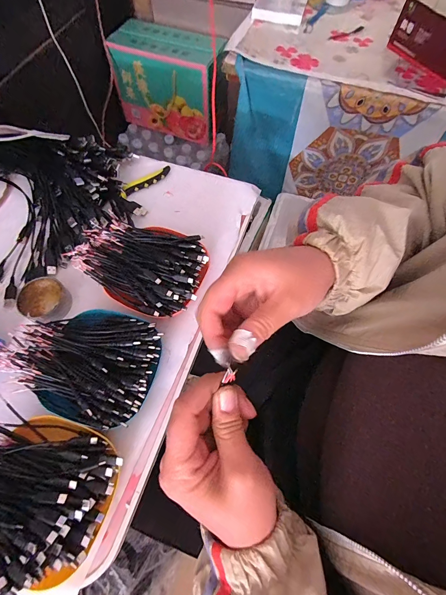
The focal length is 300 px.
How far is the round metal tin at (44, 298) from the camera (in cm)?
42.6
